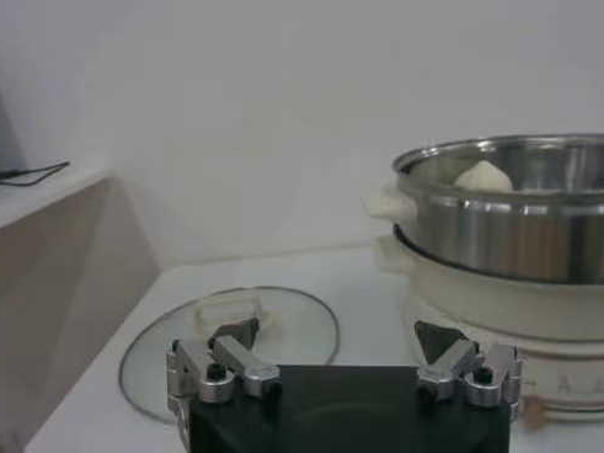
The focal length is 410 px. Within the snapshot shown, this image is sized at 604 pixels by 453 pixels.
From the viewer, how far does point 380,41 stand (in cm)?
66.8

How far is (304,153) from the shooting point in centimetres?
73.8

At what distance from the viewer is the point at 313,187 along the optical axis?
0.76 m

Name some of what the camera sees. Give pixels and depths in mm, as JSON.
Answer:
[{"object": "steamer", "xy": [568, 220], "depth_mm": 289}]

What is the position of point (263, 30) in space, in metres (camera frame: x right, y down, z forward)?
(-0.062, -0.324, 0.672)

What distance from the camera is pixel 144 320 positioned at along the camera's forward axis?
628 mm

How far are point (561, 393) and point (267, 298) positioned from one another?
1.363 ft

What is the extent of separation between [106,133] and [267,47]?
12.94 inches

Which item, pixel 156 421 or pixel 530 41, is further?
pixel 530 41

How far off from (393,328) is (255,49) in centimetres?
49.8

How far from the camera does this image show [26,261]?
0.84m

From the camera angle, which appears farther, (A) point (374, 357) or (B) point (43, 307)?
(B) point (43, 307)

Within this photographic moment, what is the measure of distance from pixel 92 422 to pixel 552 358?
1.509 ft

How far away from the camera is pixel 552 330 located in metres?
0.33

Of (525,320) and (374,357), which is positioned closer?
(525,320)

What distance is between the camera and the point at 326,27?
2.184 ft

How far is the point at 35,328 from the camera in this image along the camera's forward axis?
2.941 feet

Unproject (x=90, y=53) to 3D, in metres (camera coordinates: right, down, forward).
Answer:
(-0.357, -0.292, 0.700)
